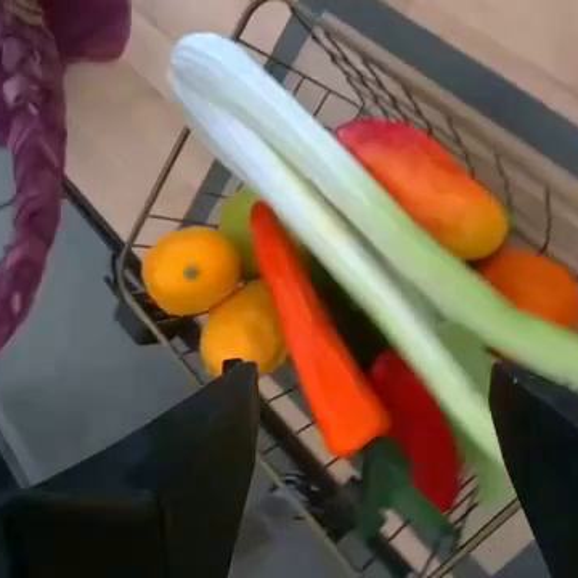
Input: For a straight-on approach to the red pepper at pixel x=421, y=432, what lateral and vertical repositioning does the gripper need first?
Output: Roughly 3.7 centimeters to the right and 11.4 centimeters down.
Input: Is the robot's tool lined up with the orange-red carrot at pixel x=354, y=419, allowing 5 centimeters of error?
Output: No.
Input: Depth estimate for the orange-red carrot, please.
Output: About 26.4 centimeters.
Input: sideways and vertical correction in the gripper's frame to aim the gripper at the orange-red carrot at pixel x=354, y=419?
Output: The sideways and vertical offset from the gripper's axis to the orange-red carrot at pixel x=354, y=419 is 0.1 centimeters to the left and 9.7 centimeters down.
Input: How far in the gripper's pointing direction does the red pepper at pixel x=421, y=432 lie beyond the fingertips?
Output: Around 14.2 centimeters to go.
